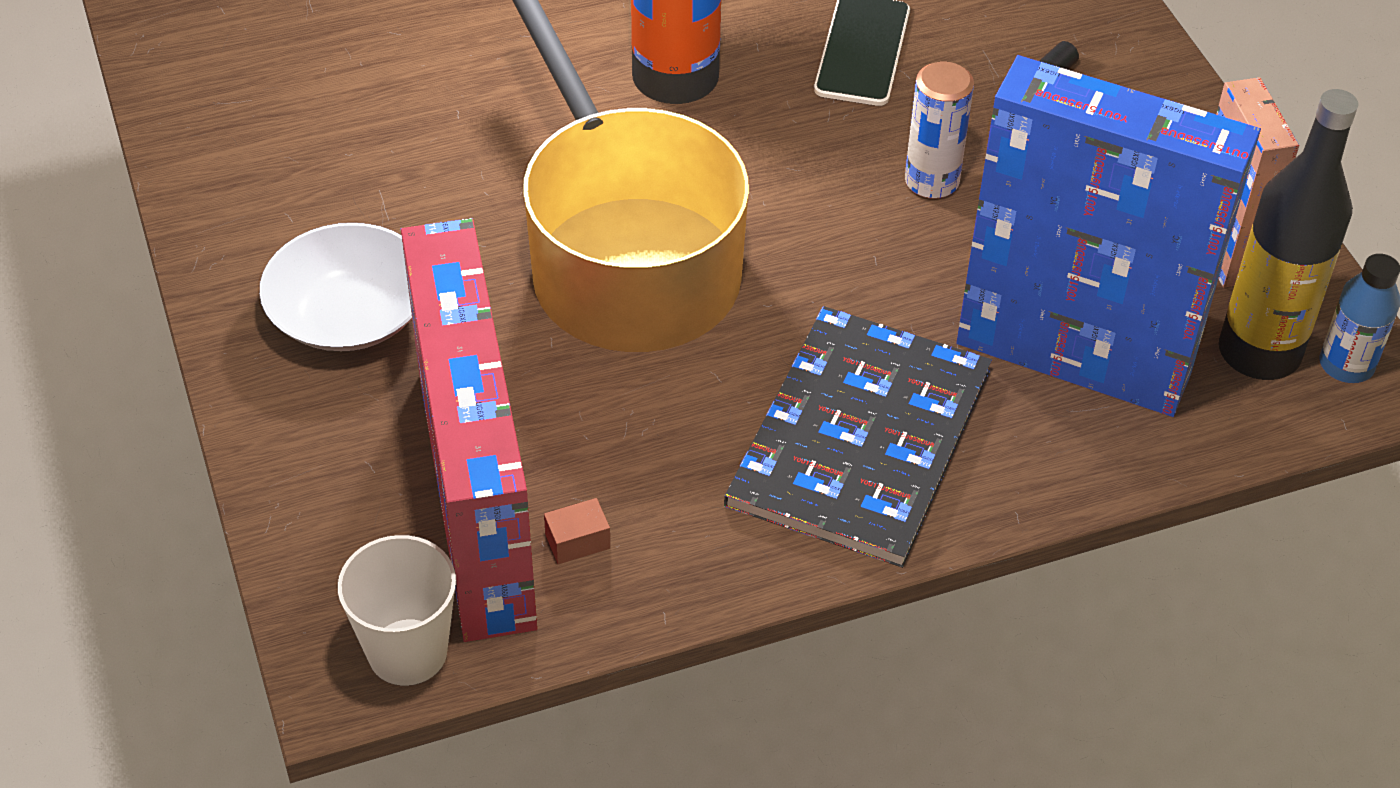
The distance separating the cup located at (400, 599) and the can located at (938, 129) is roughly 0.67 m.
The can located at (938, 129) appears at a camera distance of 2.04 m.
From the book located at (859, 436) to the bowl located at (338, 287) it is 0.50 m.
